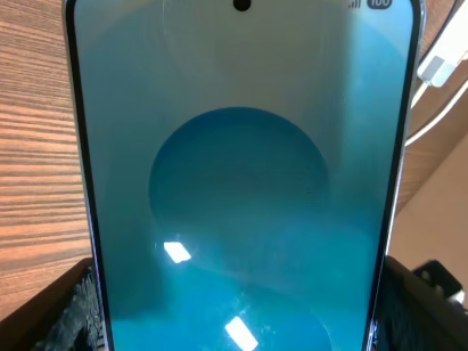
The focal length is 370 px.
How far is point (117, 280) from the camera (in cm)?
8.8
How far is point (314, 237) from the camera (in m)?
0.087
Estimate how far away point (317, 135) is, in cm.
7.9
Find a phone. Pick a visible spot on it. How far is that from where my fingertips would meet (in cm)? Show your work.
Where the fingertips would meet: at (233, 277), depth ≈ 9.5 cm
Phone: at (243, 70), depth ≈ 7.5 cm
Ahead = object depth − fingertip depth = 7.5 − 9.5 = -2.0 cm
Right of the fingertips ≈ 0.2 cm
Down from the fingertips ≈ -4.9 cm
Total distance = √(ahead² + right² + down²) = √((-2.0)² + 0.2² + (-4.9)²) = 5.3 cm
